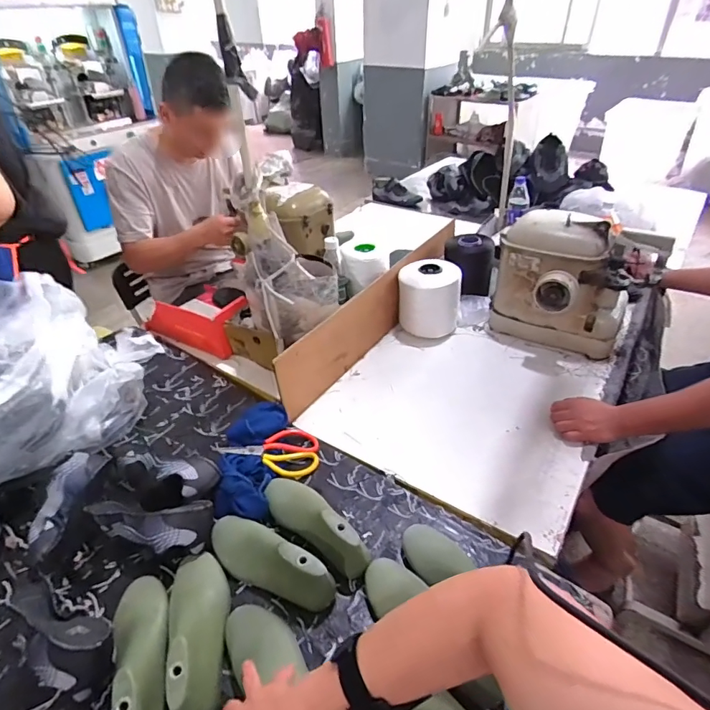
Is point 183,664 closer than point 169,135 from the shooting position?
Yes

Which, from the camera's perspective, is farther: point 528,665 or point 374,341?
point 374,341

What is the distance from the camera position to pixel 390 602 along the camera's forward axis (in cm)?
61.5

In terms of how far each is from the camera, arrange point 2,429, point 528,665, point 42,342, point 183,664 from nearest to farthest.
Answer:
point 528,665 < point 183,664 < point 2,429 < point 42,342

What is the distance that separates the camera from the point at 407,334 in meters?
1.144

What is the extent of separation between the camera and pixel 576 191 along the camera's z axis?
1.478 metres

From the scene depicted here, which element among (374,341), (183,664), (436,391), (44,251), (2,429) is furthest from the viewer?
(44,251)

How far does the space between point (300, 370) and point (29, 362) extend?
457 mm

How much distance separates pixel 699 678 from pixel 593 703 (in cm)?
145.4

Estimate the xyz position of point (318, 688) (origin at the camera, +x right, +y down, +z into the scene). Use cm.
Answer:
(-3.2, 28.8, 39.1)

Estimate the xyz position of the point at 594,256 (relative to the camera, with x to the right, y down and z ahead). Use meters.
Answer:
(0.493, -0.203, 0.930)

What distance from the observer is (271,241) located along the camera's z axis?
2.747 feet

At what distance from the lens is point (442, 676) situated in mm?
362

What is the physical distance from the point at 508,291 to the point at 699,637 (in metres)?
1.050

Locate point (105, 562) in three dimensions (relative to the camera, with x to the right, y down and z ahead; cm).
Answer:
(-38.1, 31.8, 69.0)

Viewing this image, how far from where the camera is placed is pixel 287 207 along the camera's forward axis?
1114 mm

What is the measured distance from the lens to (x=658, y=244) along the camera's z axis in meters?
0.949

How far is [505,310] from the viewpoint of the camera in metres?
1.084

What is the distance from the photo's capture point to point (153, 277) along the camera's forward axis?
154.4cm

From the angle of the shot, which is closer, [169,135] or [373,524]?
[373,524]

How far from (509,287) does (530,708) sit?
0.909 metres

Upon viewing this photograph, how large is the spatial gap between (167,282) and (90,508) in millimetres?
1010

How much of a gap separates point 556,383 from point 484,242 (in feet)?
1.386
